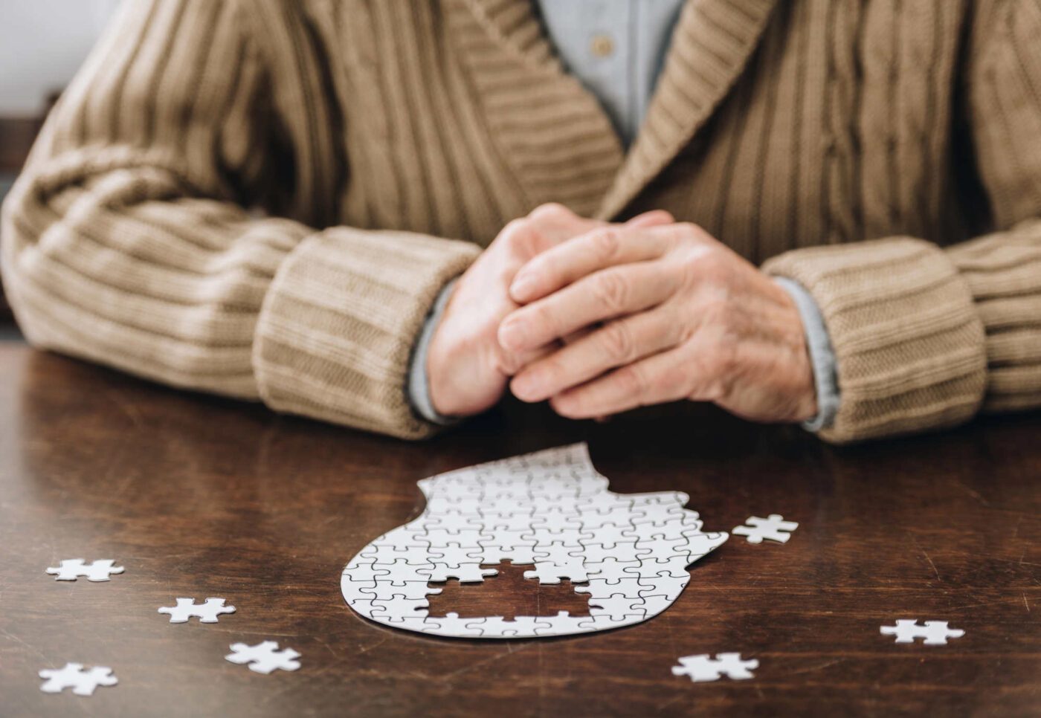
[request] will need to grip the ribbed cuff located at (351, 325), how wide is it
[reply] ~11.6 cm.
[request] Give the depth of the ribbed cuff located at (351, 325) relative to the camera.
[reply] ~81.3 cm.
